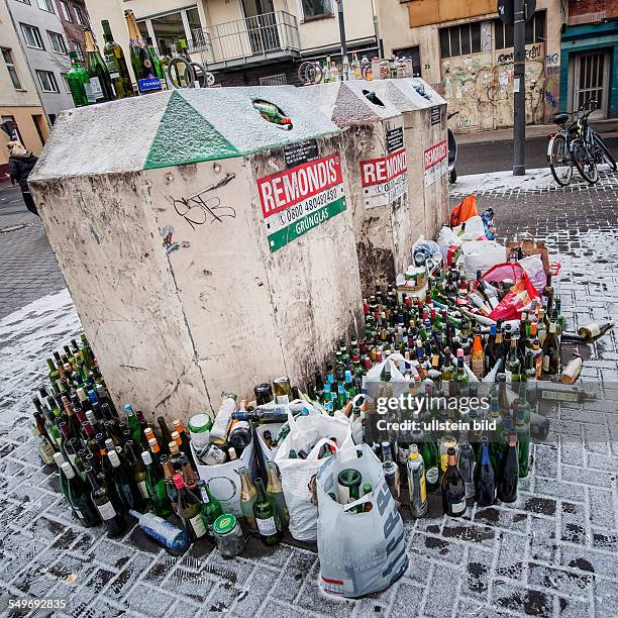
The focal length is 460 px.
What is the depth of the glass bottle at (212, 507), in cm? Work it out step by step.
Opposite edges: (199, 481), (212, 532)
Actual span ≈ 33.8 cm
Apparent span = √((212 − 199)² + (532 − 481)²) = 53 px
Distance from the camera = focal length × actual span ÷ apparent span = 460 × 33.8 ÷ 53 = 293.4 cm
